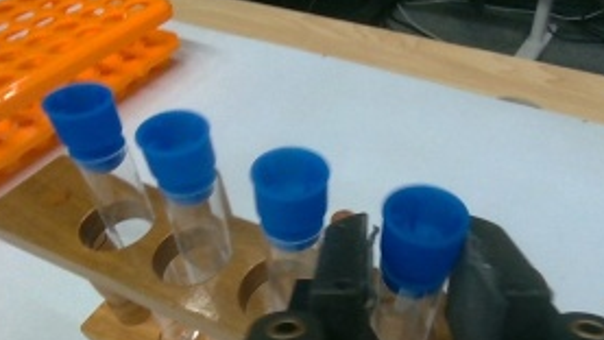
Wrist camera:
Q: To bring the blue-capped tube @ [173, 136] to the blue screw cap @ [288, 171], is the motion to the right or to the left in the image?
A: Right.
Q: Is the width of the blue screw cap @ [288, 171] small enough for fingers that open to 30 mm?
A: Yep.
